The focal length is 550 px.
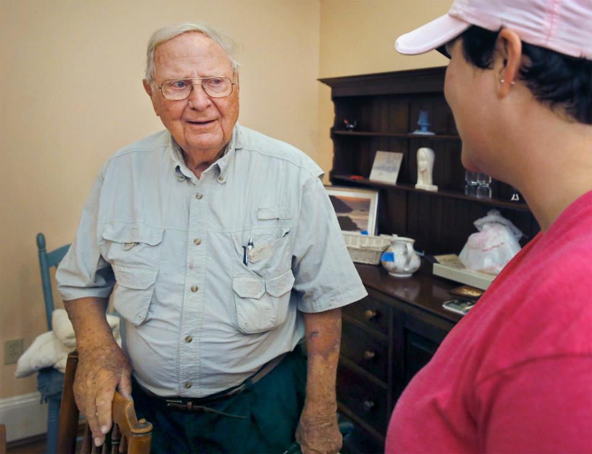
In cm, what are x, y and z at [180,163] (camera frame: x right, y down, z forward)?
(-32, -18, 154)

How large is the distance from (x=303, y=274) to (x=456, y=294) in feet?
2.58

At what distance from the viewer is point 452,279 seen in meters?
2.26

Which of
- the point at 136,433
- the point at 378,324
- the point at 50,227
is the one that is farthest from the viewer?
the point at 50,227

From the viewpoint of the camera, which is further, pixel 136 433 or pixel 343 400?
pixel 343 400

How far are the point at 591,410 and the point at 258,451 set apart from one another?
3.89ft

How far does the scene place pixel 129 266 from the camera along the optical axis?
1.48 m

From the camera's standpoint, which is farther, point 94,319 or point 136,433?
point 94,319

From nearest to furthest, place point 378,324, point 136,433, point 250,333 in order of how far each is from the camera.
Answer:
point 136,433, point 250,333, point 378,324

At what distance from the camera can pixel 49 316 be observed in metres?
2.64

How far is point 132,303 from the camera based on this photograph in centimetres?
145

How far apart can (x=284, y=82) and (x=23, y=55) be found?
4.69 feet

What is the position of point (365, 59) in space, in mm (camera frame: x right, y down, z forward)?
(383, -923, 3051)

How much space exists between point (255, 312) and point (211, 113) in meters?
0.55

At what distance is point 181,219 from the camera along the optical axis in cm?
149

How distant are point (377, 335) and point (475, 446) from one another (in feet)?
5.56

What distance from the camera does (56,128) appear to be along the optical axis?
8.98 ft

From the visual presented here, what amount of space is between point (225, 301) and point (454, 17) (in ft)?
3.17

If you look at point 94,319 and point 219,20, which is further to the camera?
point 219,20

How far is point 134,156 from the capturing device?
5.29 ft

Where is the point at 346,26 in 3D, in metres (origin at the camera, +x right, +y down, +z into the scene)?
(0.29, -1.15, 3.18)

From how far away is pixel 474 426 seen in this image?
1.95 feet

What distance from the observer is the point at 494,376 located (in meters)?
0.53
